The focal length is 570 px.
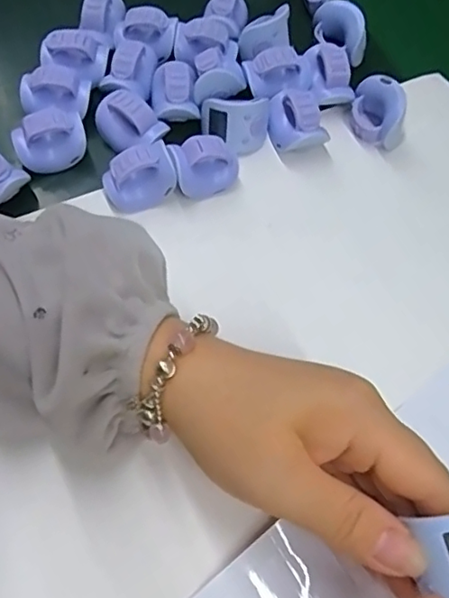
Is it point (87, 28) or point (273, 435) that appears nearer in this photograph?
point (273, 435)

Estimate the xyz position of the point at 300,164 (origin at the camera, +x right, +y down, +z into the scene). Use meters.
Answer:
(0.045, -0.081, 0.348)

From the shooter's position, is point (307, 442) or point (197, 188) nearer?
point (307, 442)

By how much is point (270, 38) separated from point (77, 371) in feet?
0.851

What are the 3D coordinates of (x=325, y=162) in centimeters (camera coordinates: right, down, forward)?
(6.0, -8.2, 35.2)

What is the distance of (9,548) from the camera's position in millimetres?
250

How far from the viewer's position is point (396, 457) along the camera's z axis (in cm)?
20.7

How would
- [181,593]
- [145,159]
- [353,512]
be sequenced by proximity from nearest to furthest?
[353,512], [181,593], [145,159]

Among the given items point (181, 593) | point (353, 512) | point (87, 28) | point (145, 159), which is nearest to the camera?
point (353, 512)

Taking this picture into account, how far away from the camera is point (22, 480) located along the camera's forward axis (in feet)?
0.844

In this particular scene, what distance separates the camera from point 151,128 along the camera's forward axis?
13.00 inches

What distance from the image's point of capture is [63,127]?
31.9 cm

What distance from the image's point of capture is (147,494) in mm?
261

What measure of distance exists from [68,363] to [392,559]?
134mm

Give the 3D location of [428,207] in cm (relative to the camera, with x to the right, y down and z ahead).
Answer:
(12.4, -5.6, 35.9)

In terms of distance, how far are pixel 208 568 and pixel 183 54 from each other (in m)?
0.294

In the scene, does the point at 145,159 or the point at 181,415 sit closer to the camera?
the point at 181,415

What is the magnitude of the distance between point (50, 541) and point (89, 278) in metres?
0.126

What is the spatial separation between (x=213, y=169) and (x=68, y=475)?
7.24 inches

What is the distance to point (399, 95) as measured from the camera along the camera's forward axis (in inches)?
13.59

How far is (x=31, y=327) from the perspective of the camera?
0.218 metres

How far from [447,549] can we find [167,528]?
0.394 feet

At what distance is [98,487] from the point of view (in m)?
0.259
